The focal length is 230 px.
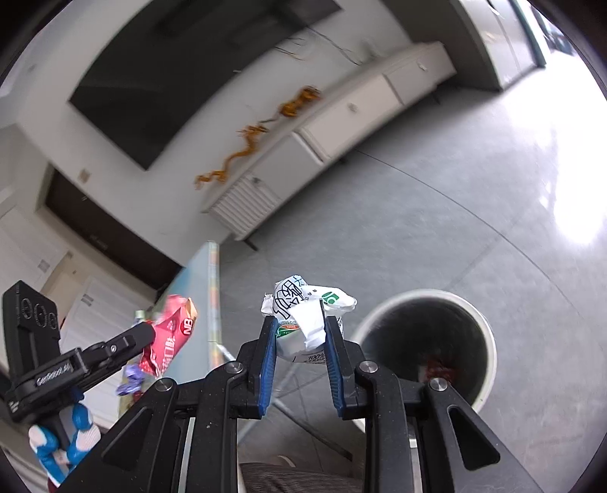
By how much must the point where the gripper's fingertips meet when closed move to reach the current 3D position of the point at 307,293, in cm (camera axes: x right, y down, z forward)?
(0.3, -1.8, 1.4)

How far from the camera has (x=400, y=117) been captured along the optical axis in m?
1.192

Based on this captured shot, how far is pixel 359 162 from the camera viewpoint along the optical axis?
3.967 feet

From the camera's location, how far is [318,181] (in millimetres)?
1363

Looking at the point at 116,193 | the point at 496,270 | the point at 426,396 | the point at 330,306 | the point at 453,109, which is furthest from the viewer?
the point at 116,193

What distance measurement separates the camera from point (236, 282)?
1.328 metres

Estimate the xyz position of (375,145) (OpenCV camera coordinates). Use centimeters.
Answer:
(43.8, -69.0, 119.3)

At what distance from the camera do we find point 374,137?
1.252 metres

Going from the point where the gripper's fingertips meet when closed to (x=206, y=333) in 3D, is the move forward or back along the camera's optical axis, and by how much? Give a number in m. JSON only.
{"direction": "forward", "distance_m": 0.192}

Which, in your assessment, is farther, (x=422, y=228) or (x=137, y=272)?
(x=137, y=272)

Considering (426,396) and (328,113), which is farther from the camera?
(328,113)

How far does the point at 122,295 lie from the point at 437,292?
2.813m

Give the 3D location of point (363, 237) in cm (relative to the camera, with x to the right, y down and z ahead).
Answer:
(24.6, -10.4, 88.7)

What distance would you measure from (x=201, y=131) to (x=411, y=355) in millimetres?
1427

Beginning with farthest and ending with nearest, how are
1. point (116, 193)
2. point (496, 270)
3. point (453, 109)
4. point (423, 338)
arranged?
point (116, 193)
point (453, 109)
point (496, 270)
point (423, 338)

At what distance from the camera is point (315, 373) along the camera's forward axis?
0.691m

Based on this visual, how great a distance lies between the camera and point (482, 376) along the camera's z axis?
0.228m

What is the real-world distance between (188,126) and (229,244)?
0.869 metres

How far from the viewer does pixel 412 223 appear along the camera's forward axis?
0.766 metres

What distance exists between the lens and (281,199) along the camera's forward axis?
1.223m

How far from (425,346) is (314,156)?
1.024m

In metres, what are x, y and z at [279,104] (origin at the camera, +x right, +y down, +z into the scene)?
(-0.120, -0.925, 1.125)

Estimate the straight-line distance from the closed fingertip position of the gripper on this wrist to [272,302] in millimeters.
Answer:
24

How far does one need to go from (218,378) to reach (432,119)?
4.864ft

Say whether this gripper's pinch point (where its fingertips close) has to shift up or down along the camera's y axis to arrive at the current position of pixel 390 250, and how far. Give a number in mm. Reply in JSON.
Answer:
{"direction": "up", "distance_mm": 82}

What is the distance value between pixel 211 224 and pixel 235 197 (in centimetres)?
46.4

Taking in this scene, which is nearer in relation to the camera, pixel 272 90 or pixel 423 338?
pixel 423 338
